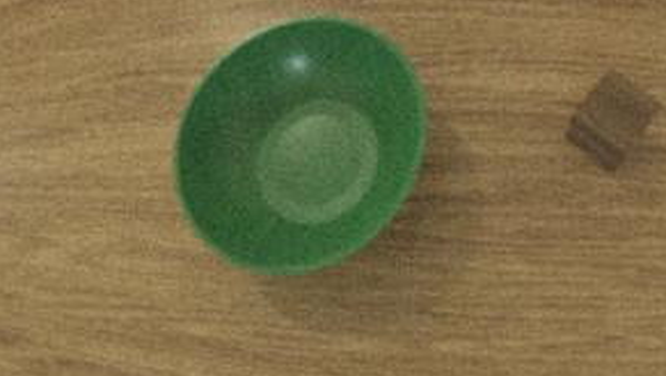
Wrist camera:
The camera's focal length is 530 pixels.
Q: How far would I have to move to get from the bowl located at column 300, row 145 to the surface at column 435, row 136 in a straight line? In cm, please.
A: 7.2 centimetres
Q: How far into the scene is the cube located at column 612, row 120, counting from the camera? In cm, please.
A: 21.1 centimetres
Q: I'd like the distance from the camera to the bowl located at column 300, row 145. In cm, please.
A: 28.3 centimetres
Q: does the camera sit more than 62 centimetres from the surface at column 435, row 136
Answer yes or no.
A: no
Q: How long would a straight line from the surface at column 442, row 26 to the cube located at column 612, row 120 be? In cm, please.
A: 11.4 centimetres
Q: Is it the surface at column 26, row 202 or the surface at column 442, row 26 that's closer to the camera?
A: the surface at column 442, row 26
